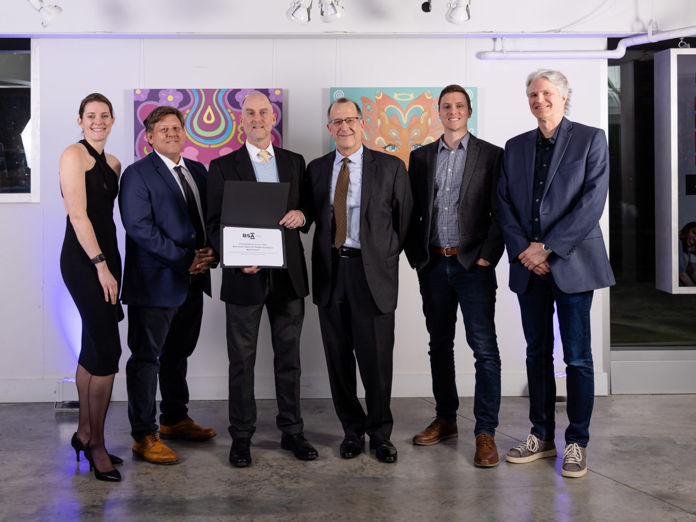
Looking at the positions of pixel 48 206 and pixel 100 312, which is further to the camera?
pixel 48 206

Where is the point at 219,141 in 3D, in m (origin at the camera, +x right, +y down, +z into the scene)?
(-0.98, -0.90, 4.53)

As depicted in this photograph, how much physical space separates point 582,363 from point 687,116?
8.91ft

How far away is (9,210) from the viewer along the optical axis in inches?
177

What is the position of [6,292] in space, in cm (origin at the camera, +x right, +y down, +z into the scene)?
(-260, 24, 453)

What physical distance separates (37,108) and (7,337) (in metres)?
1.76

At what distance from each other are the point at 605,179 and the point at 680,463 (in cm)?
159

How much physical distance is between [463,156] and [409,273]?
145cm

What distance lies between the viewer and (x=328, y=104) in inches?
180

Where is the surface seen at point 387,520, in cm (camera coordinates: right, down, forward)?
(17, 113, 261)

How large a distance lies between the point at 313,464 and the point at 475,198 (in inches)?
67.5

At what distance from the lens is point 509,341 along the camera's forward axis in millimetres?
4722

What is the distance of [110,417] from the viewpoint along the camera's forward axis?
4.13 metres

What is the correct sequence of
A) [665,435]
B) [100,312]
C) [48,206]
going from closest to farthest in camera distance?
[100,312] < [665,435] < [48,206]

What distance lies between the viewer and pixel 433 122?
4575mm

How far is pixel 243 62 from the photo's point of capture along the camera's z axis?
4.54 metres

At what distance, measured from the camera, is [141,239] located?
3.20 m

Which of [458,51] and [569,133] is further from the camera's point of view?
[458,51]

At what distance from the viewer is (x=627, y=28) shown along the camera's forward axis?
178 inches

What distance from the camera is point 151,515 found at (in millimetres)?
2655

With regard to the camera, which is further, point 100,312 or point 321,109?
point 321,109

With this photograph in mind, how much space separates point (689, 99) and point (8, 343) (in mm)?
5598

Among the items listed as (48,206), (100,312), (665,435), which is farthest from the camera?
(48,206)
